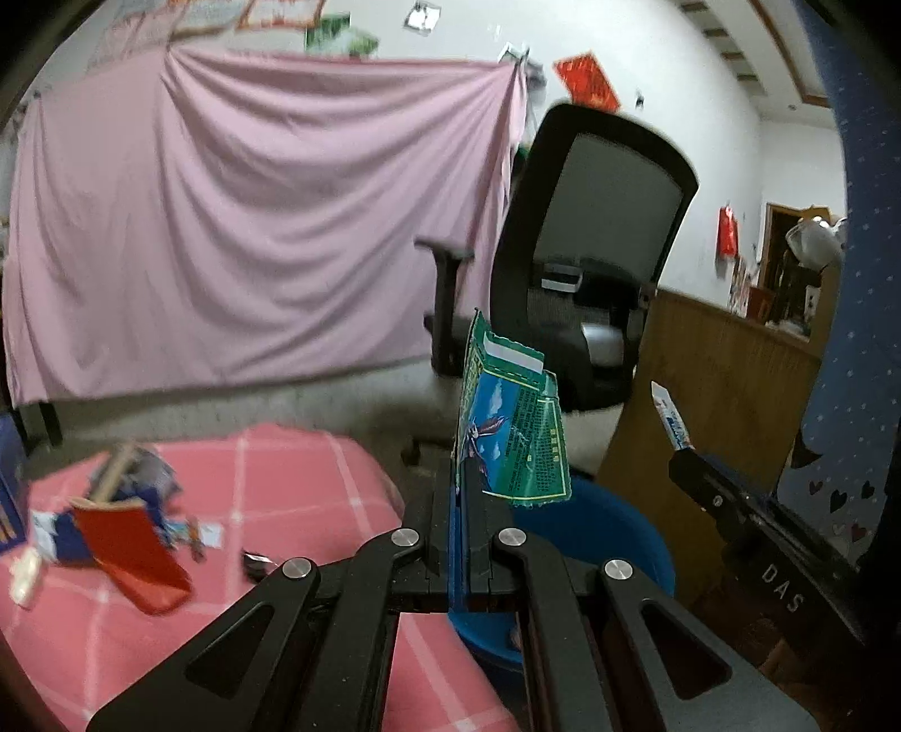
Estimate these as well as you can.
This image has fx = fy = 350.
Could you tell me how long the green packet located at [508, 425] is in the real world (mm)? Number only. 69
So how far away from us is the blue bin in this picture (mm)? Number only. 375
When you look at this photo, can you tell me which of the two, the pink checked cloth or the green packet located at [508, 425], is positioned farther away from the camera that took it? pink checked cloth
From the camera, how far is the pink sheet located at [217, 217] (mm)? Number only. 745
